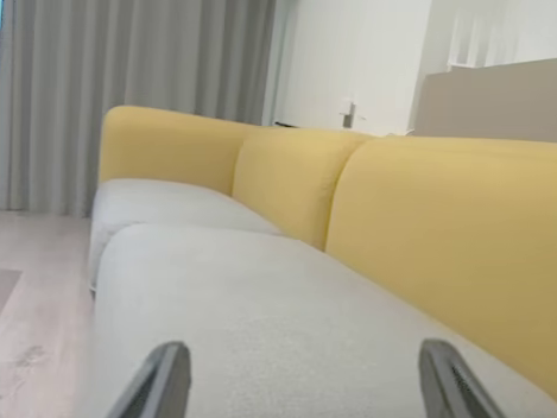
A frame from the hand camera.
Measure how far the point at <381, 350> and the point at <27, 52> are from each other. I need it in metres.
3.17

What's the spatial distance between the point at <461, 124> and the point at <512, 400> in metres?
1.14

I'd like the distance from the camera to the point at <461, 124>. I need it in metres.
1.68

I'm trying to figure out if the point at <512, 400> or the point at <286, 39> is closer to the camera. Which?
point at <512, 400>

